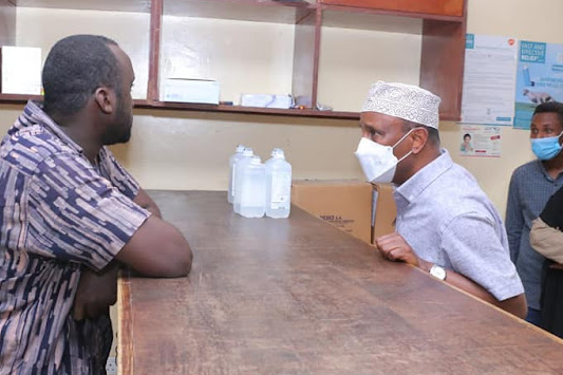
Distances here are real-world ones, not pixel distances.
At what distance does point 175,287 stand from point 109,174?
0.67 metres

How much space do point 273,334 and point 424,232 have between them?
2.51 ft

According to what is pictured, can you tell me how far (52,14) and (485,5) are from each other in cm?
219

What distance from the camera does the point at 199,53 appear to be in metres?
3.01

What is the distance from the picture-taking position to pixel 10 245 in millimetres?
1190

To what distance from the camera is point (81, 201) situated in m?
1.17

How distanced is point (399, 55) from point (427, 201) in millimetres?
1762

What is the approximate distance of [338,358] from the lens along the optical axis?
92 centimetres

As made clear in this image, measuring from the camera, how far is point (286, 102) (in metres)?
2.84

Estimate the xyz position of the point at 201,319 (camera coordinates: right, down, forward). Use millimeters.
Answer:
(-140, 230, 1084)

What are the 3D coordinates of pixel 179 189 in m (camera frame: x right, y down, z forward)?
(-0.50, 0.01, 3.01)

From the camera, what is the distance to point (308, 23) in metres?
2.90

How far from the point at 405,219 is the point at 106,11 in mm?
1864

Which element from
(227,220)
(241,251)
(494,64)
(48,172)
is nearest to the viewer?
(48,172)

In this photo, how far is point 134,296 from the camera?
1.21 m

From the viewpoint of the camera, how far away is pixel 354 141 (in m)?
3.20

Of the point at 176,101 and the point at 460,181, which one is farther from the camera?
the point at 176,101

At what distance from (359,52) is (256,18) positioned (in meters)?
0.57

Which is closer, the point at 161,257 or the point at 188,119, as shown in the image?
the point at 161,257

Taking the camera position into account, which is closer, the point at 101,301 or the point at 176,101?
the point at 101,301

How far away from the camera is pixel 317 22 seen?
2753 millimetres

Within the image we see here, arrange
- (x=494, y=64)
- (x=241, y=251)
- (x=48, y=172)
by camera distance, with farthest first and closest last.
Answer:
(x=494, y=64)
(x=241, y=251)
(x=48, y=172)

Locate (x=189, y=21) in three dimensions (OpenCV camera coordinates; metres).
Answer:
(-0.44, -0.80, 2.99)
